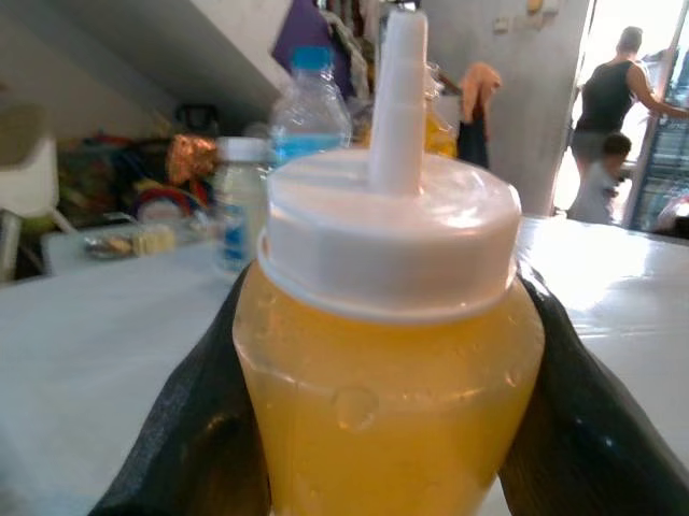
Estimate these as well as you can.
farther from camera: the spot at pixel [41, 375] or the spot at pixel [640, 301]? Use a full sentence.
Of the spot at pixel [41, 375] and the spot at pixel [640, 301], the one sitting further away is the spot at pixel [640, 301].
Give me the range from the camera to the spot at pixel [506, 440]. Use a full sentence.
The spot at pixel [506, 440] sits 6.3 centimetres from the camera.
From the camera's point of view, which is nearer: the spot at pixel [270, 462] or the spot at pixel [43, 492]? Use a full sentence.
In the comparison between the spot at pixel [270, 462] and the spot at pixel [43, 492], the closer to the camera is the spot at pixel [270, 462].
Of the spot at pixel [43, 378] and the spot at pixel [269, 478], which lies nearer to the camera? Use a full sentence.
From the camera's viewpoint, the closer of the spot at pixel [43, 378] and the spot at pixel [269, 478] is the spot at pixel [269, 478].
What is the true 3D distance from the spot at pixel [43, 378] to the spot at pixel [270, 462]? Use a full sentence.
In the real scene, the spot at pixel [43, 378] and the spot at pixel [270, 462] are separated by 30.3 centimetres, point to point.
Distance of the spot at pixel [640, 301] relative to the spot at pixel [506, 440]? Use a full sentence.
The vector from the spot at pixel [506, 440] to the spot at pixel [640, 301] has a length of 41.1 centimetres.
